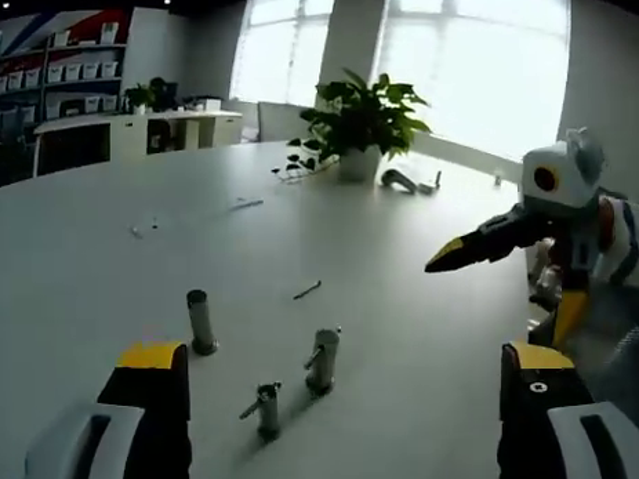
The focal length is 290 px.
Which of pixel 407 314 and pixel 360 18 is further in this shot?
pixel 360 18

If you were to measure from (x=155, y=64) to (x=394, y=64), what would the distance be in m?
4.153

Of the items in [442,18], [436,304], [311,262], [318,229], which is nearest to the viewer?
[436,304]

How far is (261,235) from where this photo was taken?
497 mm

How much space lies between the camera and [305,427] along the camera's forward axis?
20.5 cm

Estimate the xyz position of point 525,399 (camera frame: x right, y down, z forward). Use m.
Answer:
(0.060, 0.050, 0.062)

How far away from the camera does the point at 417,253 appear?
515 millimetres

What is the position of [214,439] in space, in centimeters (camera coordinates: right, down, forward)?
(-8.5, 15.8, 17.9)

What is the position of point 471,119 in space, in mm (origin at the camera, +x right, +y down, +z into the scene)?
(1256, -990, 2042)

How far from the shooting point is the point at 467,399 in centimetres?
23.4

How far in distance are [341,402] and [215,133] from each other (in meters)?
3.239

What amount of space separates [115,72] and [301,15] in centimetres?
317.4

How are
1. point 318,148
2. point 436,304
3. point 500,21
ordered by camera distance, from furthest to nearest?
1. point 500,21
2. point 318,148
3. point 436,304

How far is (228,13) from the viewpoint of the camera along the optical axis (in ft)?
11.453

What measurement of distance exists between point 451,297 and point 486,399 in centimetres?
18.6

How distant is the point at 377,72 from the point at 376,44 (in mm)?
285

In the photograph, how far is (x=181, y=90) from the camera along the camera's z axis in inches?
180.03

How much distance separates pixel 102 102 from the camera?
3339 mm

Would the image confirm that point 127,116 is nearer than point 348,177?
No

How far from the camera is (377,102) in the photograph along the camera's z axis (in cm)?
82.6

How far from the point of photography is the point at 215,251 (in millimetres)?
426

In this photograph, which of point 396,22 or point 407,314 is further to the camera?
point 396,22

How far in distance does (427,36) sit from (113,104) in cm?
461.8
